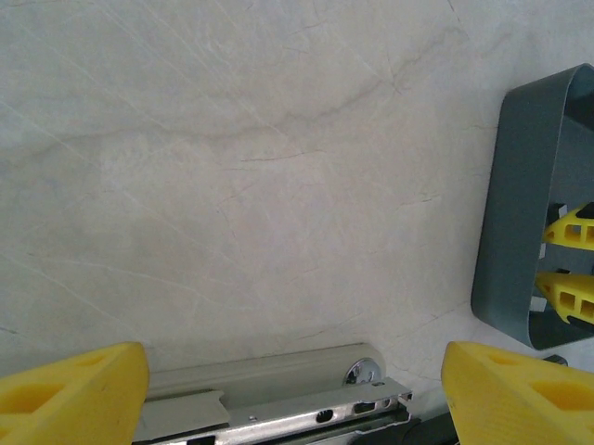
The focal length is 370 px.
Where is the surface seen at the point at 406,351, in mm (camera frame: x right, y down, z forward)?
(72, 80, 227)

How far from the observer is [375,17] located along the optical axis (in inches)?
7.15

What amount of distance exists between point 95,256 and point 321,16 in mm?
140

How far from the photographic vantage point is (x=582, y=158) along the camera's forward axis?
1.061 ft

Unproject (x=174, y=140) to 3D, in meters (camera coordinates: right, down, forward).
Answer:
(-0.044, -0.031, 0.137)

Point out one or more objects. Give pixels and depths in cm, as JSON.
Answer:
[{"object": "bare metal rail", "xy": [306, 412], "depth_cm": 15.1}]

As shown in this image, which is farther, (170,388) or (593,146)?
(593,146)

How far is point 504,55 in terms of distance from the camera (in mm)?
246

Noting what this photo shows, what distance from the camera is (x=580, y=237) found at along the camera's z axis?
23.5 cm

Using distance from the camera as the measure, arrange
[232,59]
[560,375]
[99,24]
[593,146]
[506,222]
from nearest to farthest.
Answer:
[560,375], [99,24], [232,59], [506,222], [593,146]

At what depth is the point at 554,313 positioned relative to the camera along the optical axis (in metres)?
0.321

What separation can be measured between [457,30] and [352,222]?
13.7 cm

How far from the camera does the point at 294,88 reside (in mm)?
162

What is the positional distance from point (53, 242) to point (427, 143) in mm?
192

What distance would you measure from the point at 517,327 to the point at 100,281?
0.235 m

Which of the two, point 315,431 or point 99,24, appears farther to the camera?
point 315,431

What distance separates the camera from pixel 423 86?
0.677ft

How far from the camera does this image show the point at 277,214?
165 millimetres
